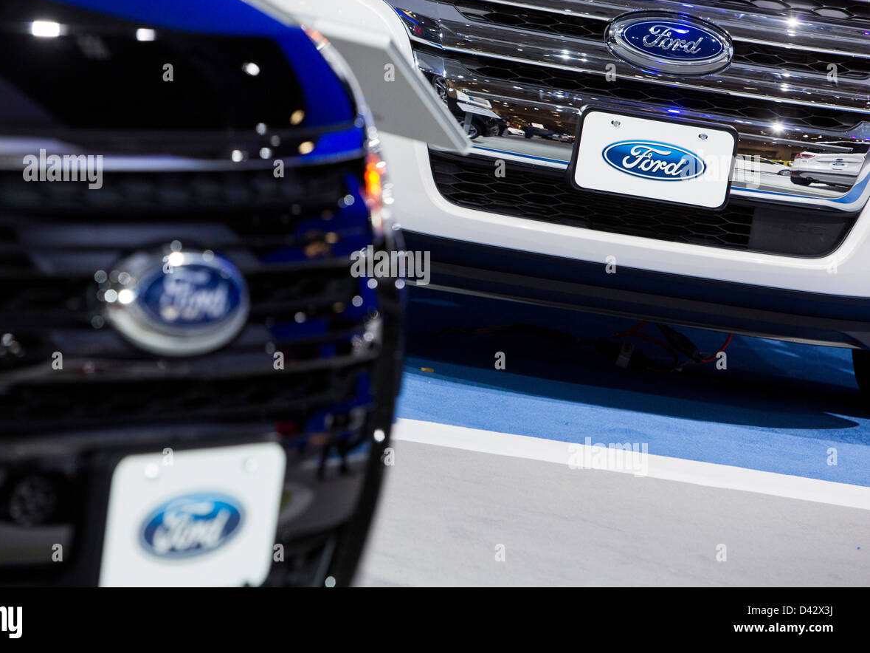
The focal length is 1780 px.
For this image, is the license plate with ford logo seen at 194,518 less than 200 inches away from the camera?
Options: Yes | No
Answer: Yes
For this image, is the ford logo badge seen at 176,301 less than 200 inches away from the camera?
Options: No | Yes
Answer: Yes
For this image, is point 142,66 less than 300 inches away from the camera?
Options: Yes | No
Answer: Yes
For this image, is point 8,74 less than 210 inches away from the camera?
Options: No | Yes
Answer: Yes
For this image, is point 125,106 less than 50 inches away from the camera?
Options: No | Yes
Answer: No
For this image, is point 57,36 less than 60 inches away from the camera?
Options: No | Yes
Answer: No
